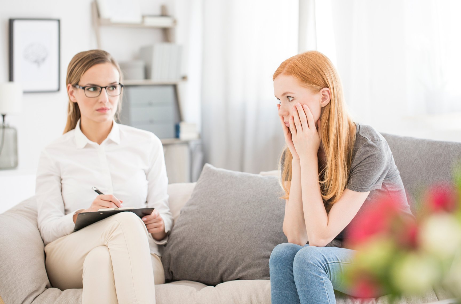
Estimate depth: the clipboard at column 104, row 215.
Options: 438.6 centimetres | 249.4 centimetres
249.4 centimetres
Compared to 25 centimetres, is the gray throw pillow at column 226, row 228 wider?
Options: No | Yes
Yes
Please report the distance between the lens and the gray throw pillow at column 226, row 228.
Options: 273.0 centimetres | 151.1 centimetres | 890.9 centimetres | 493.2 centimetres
273.0 centimetres
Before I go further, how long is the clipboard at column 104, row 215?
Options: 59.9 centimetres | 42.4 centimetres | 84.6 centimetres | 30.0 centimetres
30.0 centimetres
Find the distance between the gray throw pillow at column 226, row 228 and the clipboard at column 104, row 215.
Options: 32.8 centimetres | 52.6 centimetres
52.6 centimetres
